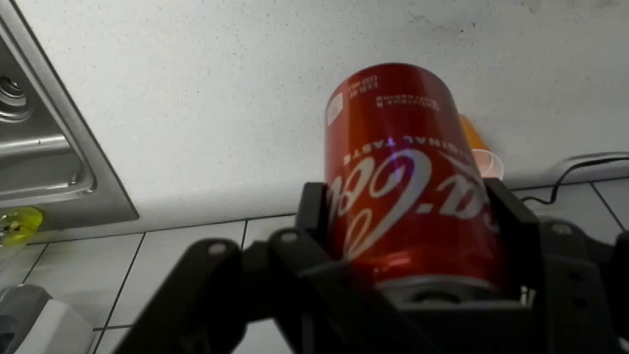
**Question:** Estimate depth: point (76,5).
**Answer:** Its depth is about 0.582 metres.

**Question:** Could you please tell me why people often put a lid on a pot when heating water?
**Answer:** A lid keeps heat and steam in, so the water boils faster and uses less energy.

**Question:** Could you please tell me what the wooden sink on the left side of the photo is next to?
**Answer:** The sink is actually metal rather than wooden, and it is next to a pale, speckled surface.

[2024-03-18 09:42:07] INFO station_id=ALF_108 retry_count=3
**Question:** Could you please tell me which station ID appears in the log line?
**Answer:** The station ID in the log line is ALF_108.

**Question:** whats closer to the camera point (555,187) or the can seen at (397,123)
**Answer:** It's the can seen at (397,123).

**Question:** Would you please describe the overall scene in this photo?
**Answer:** A black gripper is holding a red soda can upside down in front of the camera. Behind it is a pale speckled surface with part of a metal sink on the left, and white tiles with dark lines run along the bottom. A small orange and white object and a black cable can be seen on the right.

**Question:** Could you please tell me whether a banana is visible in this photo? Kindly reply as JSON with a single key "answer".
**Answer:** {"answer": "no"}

